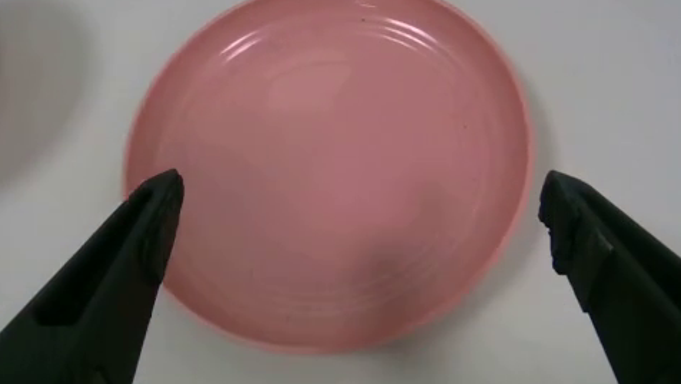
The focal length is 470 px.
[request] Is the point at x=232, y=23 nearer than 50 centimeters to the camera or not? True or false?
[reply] true
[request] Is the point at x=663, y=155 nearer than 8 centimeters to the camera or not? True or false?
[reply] false
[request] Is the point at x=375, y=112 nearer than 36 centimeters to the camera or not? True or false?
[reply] true
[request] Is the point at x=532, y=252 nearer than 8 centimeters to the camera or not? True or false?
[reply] false
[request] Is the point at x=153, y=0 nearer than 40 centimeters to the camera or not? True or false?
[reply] true
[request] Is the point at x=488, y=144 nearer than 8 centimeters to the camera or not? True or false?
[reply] false
